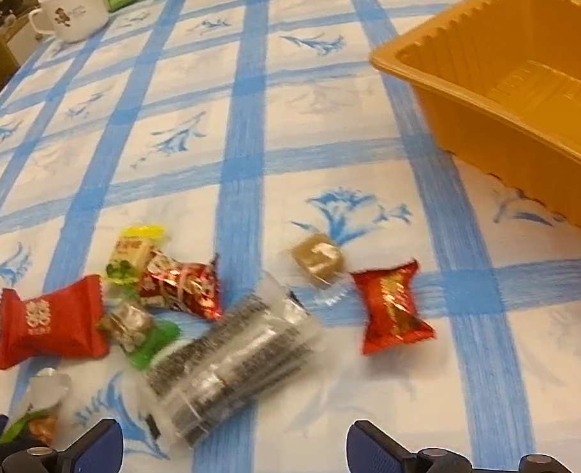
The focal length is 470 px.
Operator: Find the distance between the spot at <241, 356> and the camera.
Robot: 19.6 cm.
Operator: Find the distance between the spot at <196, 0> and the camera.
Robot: 58.5 cm.
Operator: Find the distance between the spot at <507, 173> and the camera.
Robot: 25.1 cm.
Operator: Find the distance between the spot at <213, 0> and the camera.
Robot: 57.0 cm.
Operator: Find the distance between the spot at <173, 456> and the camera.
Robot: 19.1 cm.
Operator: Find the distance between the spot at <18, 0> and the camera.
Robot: 115.9 cm.
